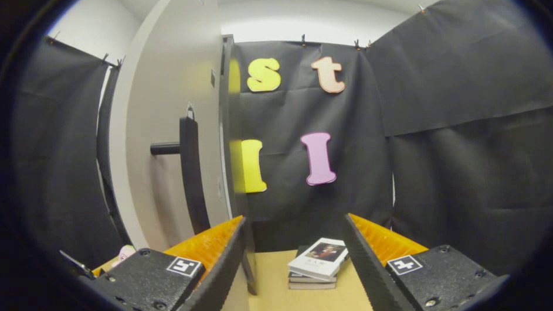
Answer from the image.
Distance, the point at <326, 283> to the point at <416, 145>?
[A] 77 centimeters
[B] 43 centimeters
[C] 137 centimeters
[A] 77 centimeters

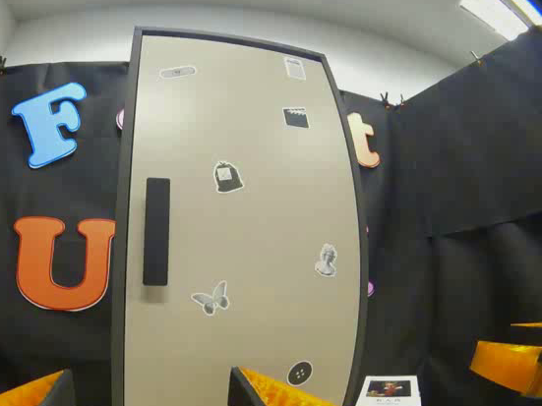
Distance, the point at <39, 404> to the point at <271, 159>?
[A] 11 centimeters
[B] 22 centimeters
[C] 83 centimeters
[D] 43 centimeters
[D] 43 centimeters

